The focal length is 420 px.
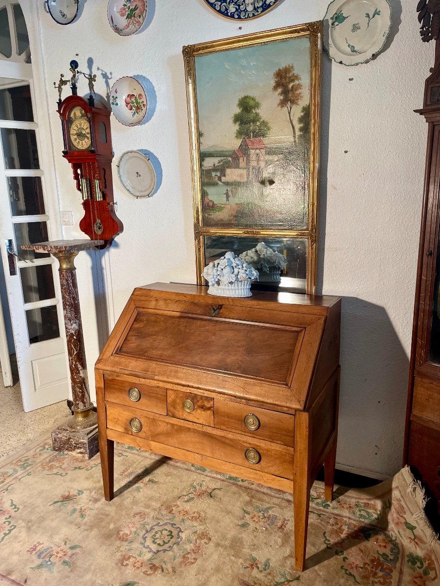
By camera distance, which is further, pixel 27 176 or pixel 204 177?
pixel 27 176

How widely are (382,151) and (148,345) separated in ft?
5.05

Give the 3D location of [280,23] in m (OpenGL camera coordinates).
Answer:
(0.32, 1.40, -2.16)

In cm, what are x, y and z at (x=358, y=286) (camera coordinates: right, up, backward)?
(75, 3, -226)

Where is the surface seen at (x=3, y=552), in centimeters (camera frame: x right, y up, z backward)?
(-104, -125, -201)

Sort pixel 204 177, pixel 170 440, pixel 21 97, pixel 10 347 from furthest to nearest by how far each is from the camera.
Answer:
pixel 10 347
pixel 21 97
pixel 204 177
pixel 170 440

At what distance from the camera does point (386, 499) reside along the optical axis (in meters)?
2.21

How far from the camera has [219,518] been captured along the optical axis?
2.18 meters

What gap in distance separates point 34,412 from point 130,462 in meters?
1.15

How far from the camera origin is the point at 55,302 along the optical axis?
11.1 feet

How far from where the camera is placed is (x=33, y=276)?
3.28 m

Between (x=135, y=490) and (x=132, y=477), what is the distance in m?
0.12

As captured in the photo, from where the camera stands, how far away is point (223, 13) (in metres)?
2.28

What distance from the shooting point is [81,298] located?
125 inches

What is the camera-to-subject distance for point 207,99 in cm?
238

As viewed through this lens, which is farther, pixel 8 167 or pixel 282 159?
pixel 8 167

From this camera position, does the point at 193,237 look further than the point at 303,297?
Yes

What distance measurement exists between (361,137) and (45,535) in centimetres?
257

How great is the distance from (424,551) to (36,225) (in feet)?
10.5

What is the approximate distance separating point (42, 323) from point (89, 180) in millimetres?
1295

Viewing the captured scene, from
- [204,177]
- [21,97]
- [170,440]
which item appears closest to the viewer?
[170,440]

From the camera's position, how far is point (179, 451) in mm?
2096

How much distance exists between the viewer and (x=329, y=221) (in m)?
2.27
